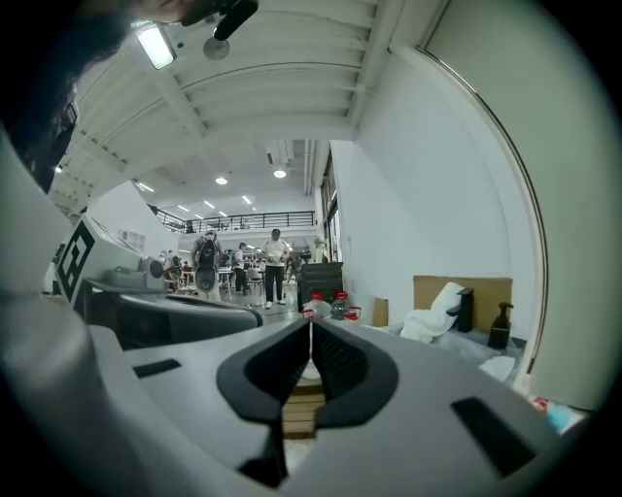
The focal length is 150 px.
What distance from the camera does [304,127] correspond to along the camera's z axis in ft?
4.666

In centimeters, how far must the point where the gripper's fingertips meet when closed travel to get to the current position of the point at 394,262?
117.2

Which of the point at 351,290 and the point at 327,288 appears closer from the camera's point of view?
the point at 327,288

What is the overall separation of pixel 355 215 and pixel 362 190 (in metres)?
0.389

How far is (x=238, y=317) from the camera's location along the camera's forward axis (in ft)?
0.284

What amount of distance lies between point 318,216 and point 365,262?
12.568 feet

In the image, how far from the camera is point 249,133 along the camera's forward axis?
4.579ft

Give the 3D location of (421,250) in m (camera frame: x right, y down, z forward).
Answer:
(0.671, 0.036, 0.776)

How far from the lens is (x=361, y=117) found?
1291 millimetres

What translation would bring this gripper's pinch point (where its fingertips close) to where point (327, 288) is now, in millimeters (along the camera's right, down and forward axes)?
(167, 416, 1414)

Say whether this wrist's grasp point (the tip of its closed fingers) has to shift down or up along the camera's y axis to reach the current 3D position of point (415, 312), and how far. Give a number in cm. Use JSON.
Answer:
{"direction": "down", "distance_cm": 24.5}

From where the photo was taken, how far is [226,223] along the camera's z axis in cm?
510.8

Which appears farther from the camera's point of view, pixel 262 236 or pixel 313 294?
pixel 262 236

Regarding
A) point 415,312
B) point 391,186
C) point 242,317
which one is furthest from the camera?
point 391,186

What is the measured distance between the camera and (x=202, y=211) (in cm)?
493.6

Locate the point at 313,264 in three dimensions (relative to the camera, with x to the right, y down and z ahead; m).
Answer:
(0.015, 0.213, 1.581)

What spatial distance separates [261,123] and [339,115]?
0.959 meters

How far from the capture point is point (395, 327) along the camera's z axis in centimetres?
55.9

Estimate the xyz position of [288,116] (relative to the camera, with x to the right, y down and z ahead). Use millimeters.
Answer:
(-288, -1551, 1419)

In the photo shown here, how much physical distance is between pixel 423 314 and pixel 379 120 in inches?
60.23

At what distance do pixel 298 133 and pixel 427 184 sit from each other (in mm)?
1496

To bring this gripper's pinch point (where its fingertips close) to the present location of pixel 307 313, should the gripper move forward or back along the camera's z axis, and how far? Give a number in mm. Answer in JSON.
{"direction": "forward", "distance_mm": 1018}

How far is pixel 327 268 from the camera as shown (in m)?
1.575

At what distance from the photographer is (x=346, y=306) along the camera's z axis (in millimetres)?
1355

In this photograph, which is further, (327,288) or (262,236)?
(262,236)

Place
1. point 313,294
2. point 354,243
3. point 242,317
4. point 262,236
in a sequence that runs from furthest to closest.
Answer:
point 262,236 > point 354,243 > point 313,294 > point 242,317

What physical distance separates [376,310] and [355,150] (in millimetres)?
1887
